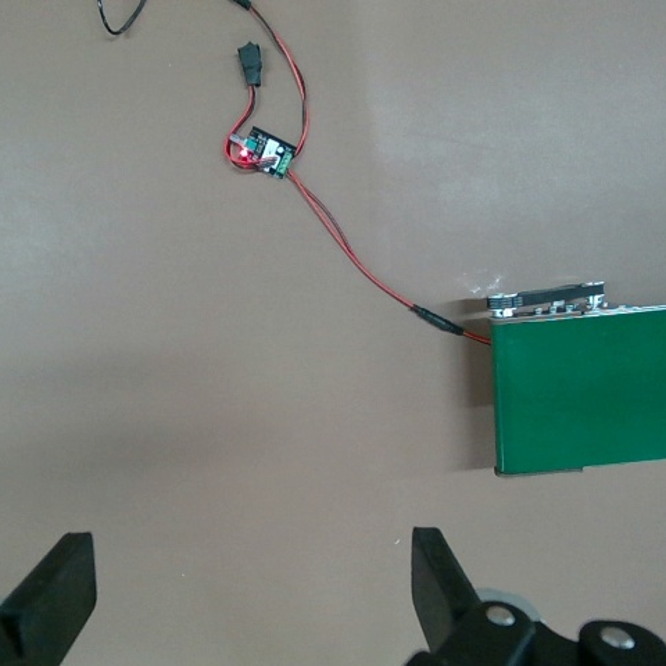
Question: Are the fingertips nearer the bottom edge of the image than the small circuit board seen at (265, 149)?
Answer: yes

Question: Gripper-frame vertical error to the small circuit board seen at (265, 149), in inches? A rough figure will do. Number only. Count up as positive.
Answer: 9

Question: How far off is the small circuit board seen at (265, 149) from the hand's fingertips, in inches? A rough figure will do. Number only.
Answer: 18

